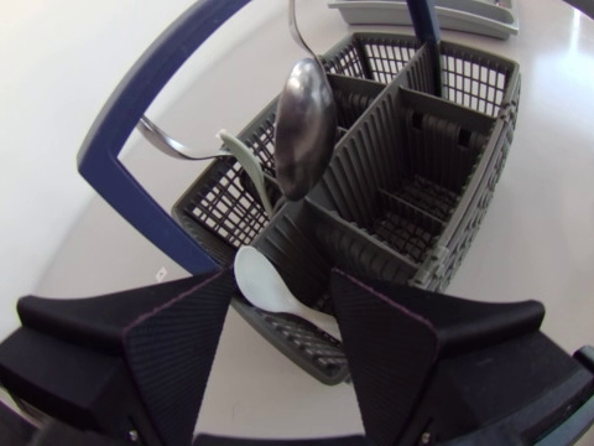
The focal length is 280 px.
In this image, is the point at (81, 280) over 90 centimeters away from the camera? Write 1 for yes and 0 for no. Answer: 0
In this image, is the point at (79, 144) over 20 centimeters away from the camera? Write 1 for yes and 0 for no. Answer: 1
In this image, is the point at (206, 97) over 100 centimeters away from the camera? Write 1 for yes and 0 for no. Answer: 0
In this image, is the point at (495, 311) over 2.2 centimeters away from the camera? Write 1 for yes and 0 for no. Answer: 1
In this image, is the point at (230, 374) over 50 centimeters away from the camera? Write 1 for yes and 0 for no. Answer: 0
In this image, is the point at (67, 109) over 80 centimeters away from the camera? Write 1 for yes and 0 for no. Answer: 0
